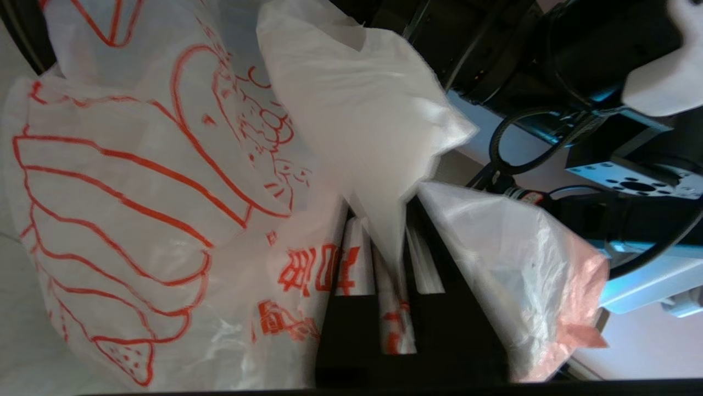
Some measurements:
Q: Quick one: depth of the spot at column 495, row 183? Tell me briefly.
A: Around 576 mm.
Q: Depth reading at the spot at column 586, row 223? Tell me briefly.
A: That's 430 mm.
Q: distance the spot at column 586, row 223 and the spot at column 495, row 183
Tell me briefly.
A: That's roughly 165 mm.
